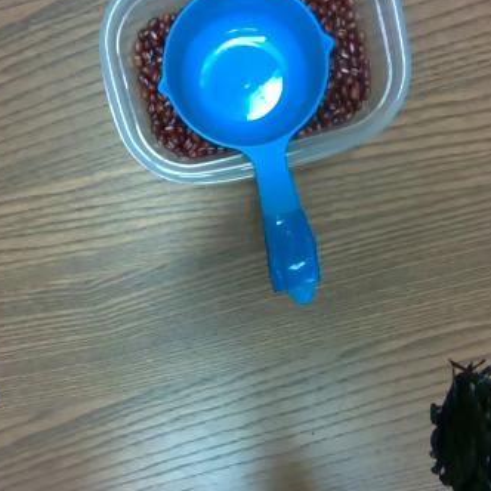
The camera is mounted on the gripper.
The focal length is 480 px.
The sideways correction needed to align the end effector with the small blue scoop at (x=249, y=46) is 2 cm right.
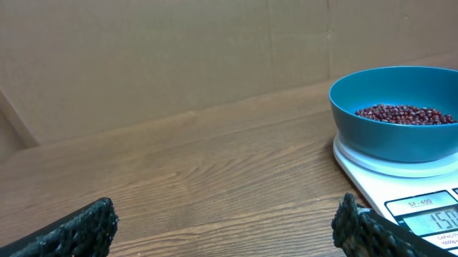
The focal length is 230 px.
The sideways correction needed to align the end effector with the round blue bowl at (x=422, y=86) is 28 cm right.
